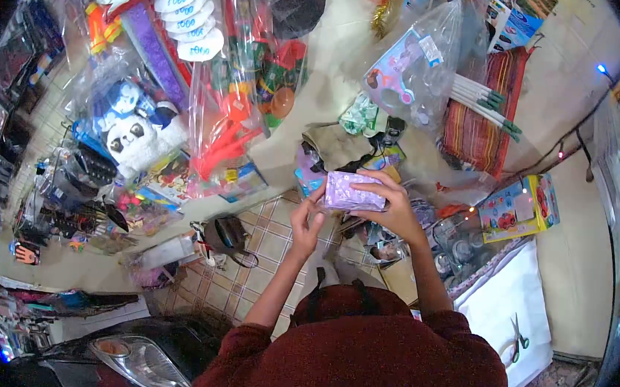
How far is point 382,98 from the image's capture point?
51.5 centimetres

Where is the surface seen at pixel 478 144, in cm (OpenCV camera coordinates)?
(36.0, -10.2, 38.0)

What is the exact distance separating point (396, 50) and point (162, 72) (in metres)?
0.493

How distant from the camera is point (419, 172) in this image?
0.879m

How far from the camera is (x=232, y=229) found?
1373 mm

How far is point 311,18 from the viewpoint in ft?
1.138

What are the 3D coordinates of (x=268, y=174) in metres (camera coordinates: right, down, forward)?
(-0.235, -0.106, 1.286)

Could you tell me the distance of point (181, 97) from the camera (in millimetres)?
386

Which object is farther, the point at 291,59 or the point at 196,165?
the point at 196,165

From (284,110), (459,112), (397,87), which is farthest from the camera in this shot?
(284,110)

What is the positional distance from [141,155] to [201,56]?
25.6 centimetres

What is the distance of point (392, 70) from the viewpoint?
1.428 feet

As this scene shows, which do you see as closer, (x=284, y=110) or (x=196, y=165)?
(x=196, y=165)

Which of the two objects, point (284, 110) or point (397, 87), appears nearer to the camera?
point (397, 87)

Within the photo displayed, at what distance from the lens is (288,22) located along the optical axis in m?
0.323

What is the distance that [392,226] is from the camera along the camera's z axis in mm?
361

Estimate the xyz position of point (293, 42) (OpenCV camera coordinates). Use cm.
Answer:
(-3.4, -29.9, 37.9)

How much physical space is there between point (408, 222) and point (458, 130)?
0.272m

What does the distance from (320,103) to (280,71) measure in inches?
16.30

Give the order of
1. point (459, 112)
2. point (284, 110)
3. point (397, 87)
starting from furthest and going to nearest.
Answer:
1. point (284, 110)
2. point (397, 87)
3. point (459, 112)

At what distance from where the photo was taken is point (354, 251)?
139.5 centimetres

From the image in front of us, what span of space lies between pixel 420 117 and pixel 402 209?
0.272m

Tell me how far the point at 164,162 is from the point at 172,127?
29.8cm
